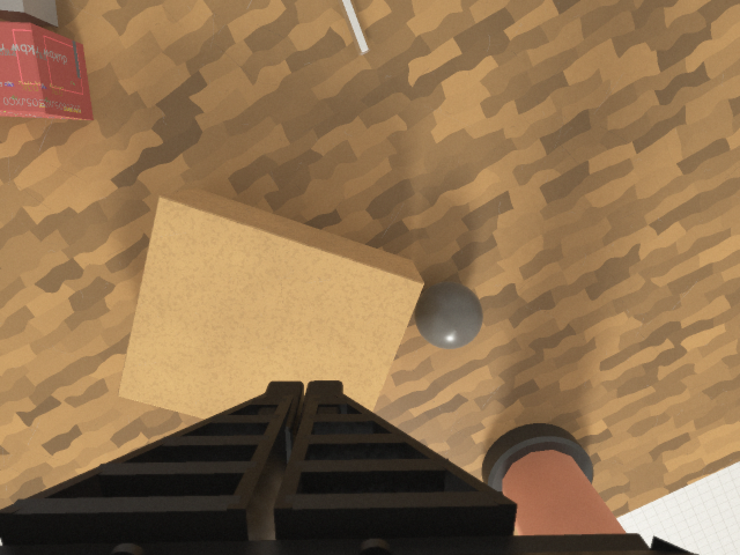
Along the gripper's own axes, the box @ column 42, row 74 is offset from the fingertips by 16 cm to the left, 11 cm up and 15 cm forward.
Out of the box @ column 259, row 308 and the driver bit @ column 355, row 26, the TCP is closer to the box.
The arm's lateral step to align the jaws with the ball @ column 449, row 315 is 7 cm to the right.
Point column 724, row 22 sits 35 cm from the gripper's fingertips.
